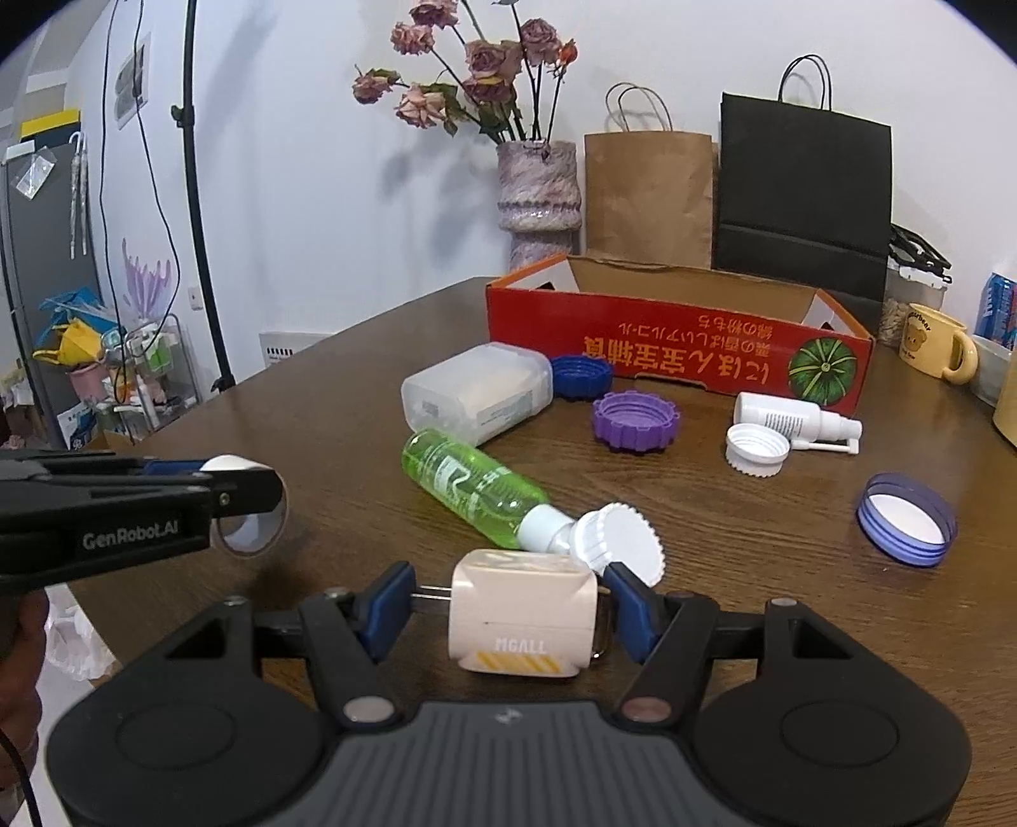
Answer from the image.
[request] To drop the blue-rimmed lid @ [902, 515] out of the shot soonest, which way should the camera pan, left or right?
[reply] Left.
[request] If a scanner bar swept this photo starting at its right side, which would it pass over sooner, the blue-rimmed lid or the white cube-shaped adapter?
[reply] The blue-rimmed lid.
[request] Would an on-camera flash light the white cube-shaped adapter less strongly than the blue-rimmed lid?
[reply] No.
